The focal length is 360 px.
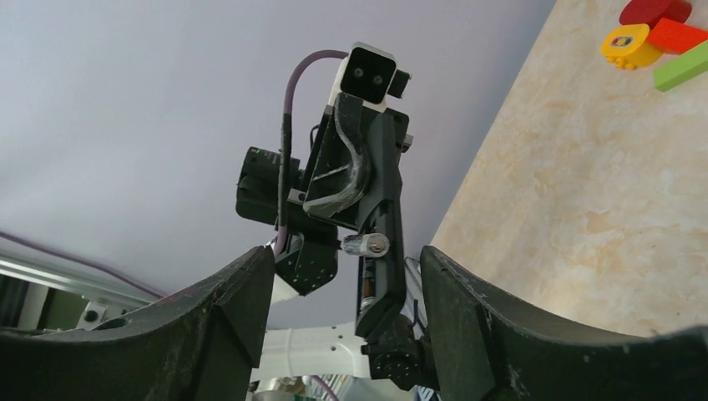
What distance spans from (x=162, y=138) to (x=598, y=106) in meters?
0.718

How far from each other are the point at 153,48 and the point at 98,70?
0.342 ft

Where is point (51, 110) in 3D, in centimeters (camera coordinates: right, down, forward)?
(-54.5, -16.6, 64.2)

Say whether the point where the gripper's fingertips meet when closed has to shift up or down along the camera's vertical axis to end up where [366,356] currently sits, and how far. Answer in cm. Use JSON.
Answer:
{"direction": "down", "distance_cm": 18.3}

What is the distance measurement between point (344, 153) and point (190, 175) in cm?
54.9

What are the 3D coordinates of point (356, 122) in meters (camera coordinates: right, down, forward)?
(0.002, -0.060, 0.269)

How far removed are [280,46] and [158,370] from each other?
2.251 ft

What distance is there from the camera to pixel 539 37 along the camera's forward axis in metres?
0.654

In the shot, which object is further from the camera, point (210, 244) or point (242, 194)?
point (210, 244)

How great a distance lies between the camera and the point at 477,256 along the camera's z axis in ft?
1.949

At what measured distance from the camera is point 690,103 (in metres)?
0.362

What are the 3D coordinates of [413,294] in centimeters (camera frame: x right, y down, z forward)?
(12.2, 18.8, 74.2)

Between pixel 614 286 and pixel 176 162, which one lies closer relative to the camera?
pixel 614 286

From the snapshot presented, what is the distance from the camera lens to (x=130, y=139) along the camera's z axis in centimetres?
67.4

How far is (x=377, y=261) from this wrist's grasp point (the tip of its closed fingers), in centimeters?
1.5

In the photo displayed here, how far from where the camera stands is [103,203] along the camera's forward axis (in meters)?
0.703

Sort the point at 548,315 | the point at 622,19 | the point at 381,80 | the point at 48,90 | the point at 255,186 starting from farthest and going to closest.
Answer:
the point at 48,90 > the point at 622,19 > the point at 255,186 > the point at 381,80 > the point at 548,315

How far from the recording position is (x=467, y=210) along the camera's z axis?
0.672 m

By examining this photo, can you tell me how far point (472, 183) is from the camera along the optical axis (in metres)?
0.689

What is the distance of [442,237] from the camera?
2.367 ft

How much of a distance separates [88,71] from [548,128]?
778 mm

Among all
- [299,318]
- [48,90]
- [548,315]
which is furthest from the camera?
[299,318]

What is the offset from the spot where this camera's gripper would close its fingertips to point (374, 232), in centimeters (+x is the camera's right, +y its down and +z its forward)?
(1.4, -0.6, 2.4)

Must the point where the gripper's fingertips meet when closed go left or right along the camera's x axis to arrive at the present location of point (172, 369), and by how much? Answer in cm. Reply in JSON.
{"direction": "left", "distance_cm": 3.0}

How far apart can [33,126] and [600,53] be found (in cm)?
91.7

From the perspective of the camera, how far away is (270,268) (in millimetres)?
142
